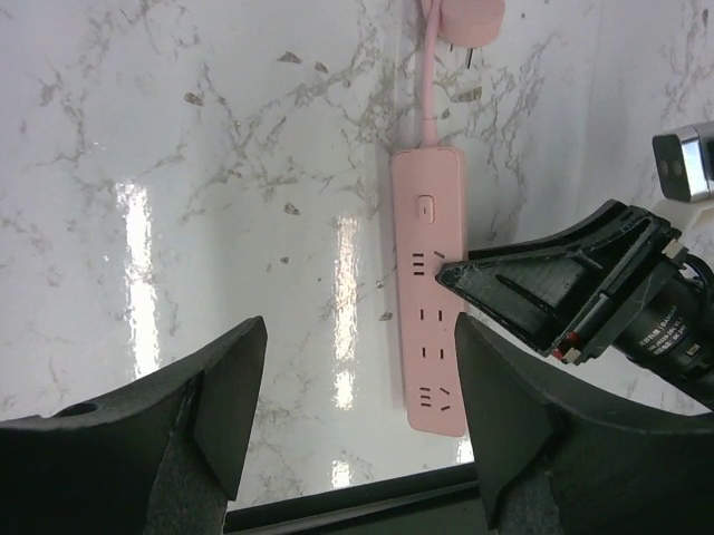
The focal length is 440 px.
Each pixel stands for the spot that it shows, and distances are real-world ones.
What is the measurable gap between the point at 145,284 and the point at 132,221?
3.9cm

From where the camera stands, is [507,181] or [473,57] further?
[507,181]

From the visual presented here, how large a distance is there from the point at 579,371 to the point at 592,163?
0.187 m

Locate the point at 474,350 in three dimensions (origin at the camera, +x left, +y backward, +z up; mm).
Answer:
(-31, -122, -23)

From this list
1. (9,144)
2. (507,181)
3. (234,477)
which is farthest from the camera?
(507,181)

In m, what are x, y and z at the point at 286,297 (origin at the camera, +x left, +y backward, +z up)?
(0.052, -0.294, -0.019)

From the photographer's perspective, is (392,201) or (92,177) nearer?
(92,177)

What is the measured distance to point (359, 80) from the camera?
0.924 feet

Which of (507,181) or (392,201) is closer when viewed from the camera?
(392,201)

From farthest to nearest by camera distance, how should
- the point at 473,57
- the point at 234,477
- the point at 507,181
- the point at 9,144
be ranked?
the point at 507,181 > the point at 473,57 > the point at 9,144 > the point at 234,477

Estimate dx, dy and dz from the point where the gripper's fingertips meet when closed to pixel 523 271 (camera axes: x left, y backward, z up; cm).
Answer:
(-9.8, -11.3, 1.7)

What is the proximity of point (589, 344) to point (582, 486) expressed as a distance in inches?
8.26

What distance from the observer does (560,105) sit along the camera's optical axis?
0.335m

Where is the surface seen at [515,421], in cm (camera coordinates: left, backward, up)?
(-3.1, -8.9, -3.1)

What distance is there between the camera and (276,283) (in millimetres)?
291

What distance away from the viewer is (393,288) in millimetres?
320

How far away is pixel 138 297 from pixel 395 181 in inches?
6.96

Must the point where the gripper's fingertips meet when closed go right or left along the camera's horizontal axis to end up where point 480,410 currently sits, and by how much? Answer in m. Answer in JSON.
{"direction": "right", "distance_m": 0.033}

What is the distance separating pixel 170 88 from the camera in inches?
9.75

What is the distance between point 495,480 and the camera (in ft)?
0.338

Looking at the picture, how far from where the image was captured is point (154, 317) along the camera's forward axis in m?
0.269

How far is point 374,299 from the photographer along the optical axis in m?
0.316

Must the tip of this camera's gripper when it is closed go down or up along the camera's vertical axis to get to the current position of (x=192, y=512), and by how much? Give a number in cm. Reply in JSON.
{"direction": "down", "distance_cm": 3.0}

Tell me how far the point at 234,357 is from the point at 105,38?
0.217 meters

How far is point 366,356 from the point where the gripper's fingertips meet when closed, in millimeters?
180

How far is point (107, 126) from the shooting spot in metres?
0.241
